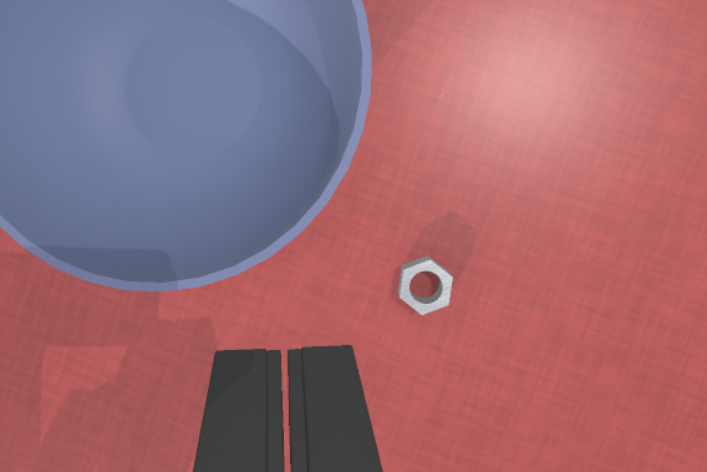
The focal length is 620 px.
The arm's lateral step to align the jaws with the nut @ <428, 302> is 5.8 centimetres to the right.
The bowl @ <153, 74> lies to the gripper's left.
